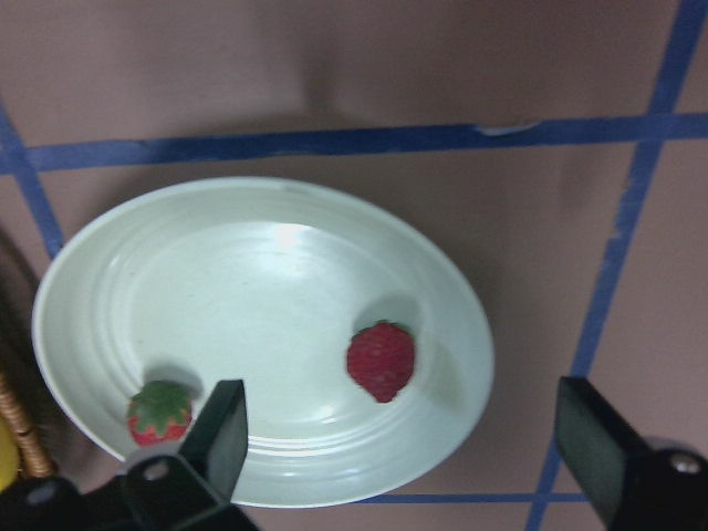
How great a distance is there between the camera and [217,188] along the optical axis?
0.173 metres

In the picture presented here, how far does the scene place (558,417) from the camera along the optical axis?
144mm

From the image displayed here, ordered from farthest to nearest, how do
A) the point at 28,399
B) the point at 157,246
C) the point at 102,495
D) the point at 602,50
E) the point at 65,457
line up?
the point at 65,457 > the point at 28,399 > the point at 157,246 > the point at 602,50 > the point at 102,495

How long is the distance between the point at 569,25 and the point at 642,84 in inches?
1.34

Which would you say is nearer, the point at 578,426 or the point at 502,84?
the point at 578,426

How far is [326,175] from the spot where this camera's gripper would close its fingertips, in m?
0.085

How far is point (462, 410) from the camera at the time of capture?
24.3 cm

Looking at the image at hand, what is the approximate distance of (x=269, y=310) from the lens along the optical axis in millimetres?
231

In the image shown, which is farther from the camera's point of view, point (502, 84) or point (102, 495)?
point (502, 84)

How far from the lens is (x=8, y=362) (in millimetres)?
259

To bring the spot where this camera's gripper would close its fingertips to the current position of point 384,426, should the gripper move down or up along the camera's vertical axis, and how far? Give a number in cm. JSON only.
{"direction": "down", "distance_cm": 4.5}

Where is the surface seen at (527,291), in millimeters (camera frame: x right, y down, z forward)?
(72, 12, 227)

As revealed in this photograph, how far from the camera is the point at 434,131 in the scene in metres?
0.185

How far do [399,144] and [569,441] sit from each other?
112 mm

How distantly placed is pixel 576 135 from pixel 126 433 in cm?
24.6

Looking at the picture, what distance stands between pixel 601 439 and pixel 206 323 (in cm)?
17.3

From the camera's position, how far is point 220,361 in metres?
0.249

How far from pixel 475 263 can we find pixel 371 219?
0.193 ft

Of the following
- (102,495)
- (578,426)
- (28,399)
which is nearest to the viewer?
(102,495)

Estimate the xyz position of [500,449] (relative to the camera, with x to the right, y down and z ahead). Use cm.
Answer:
(7.8, 10.6, 29.4)

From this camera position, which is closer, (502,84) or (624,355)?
(502,84)

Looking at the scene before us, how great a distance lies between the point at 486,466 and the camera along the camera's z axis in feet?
0.993

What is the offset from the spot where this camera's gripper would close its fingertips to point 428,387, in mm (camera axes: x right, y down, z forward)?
(20, 21, 89)

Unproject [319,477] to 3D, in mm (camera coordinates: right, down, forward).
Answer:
(-24, 117, 283)

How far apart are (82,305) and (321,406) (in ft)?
0.400

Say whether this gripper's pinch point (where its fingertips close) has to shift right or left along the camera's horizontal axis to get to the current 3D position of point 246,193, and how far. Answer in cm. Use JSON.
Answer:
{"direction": "left", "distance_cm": 5.2}

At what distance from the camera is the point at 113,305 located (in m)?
0.226
